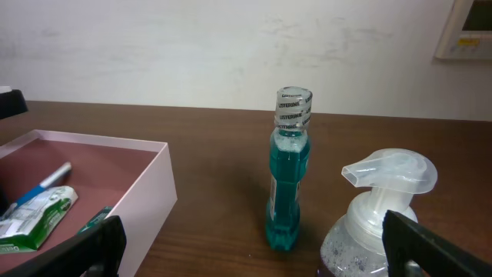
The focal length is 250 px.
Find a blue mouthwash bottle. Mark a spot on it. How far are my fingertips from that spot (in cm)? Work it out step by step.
Where the fingertips would meet: pixel (243, 229), depth ~ 9.5 cm
Blue mouthwash bottle: pixel (289, 138), depth ~ 21.7 cm
Forward = object depth - fingertip depth = 21.7 - 9.5 = 12.2 cm
Right of the fingertips ~ 4.0 cm
Down from the fingertips ~ -3.4 cm
Distance = sqrt(forward**2 + right**2 + down**2) = sqrt(12.2**2 + 4.0**2 + (-3.4)**2) = 13.3 cm
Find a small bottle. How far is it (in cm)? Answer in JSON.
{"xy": [397, 171], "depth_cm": 13.8}
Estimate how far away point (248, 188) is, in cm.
37.3
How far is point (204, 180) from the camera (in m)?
0.389
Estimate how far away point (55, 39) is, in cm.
59.0
